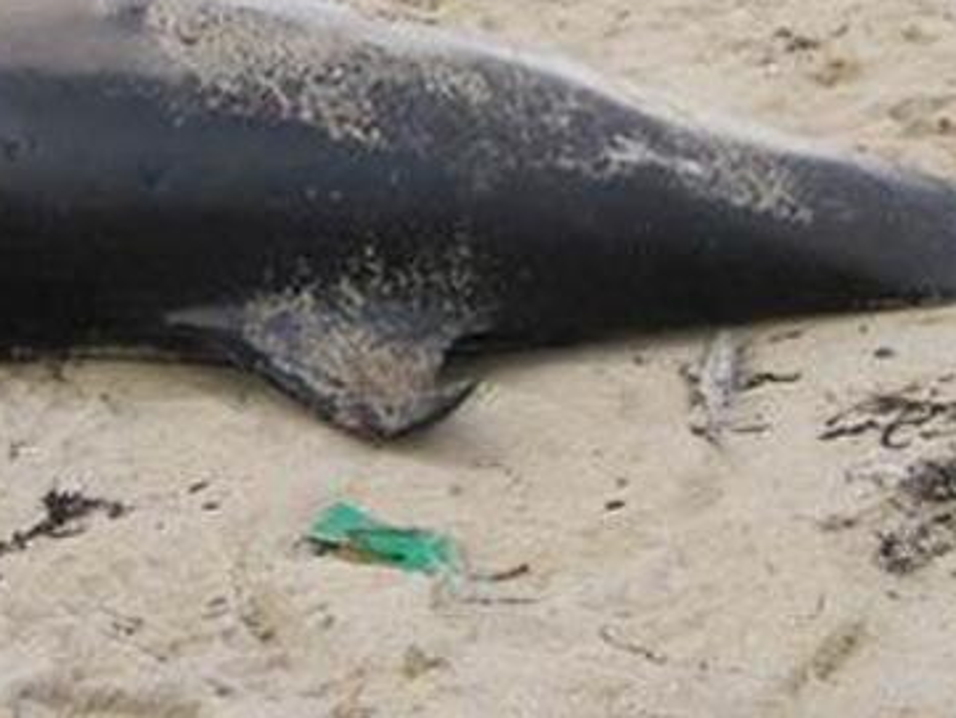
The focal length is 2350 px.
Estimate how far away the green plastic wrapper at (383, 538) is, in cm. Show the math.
Edges: (310, 523), (458, 554)
Physical size ~ 19.7 cm
Apparent size = sqrt((458 - 310)**2 + (554 - 523)**2) = 151 px
Depth = focal length * physical size / apparent size = 2350 * 19.7 / 151 = 306.6 cm
